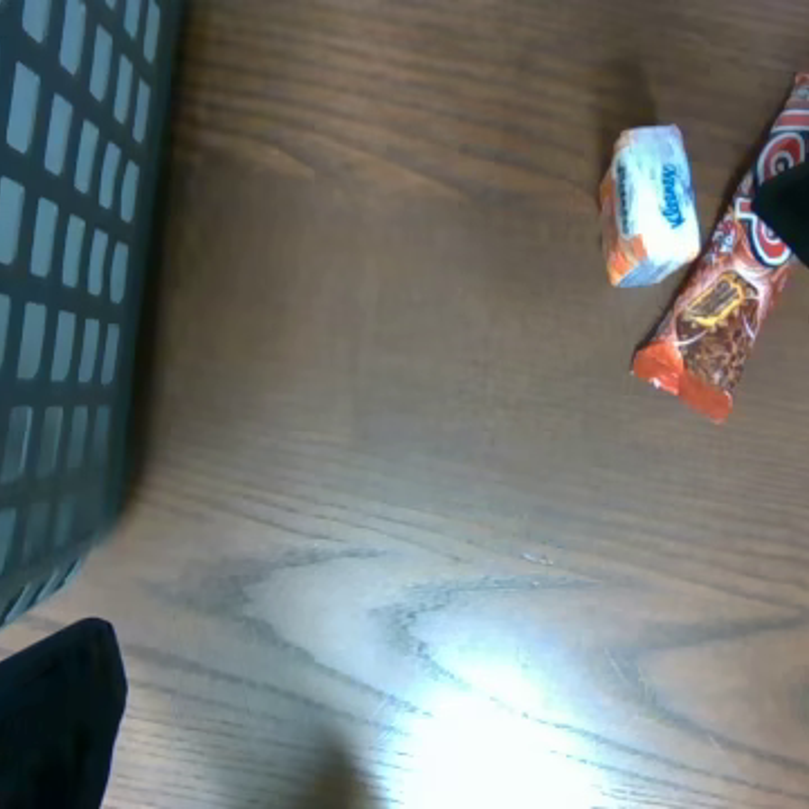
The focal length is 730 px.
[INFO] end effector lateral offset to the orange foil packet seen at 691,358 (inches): right 4.4
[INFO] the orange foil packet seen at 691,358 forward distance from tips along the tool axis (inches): 10.2
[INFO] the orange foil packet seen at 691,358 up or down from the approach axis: down
